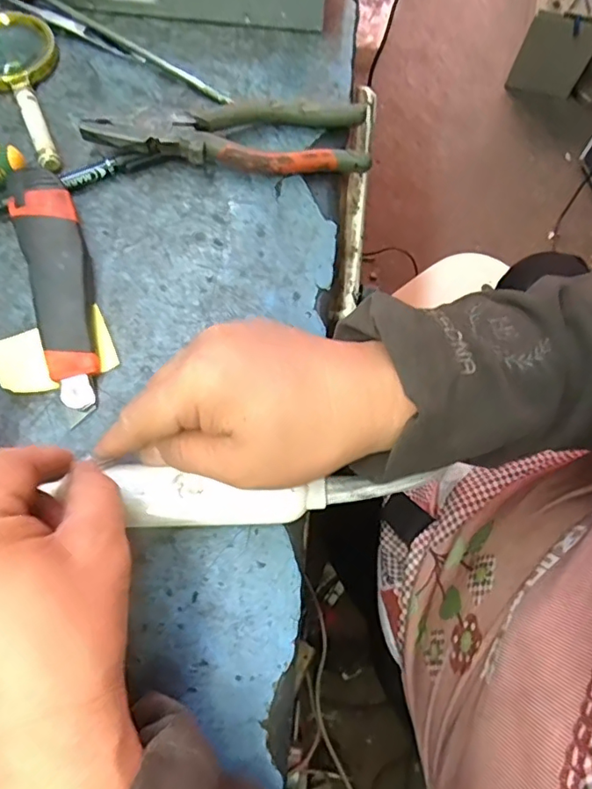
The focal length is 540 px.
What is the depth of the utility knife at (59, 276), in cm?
33.7
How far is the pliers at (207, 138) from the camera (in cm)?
38.0
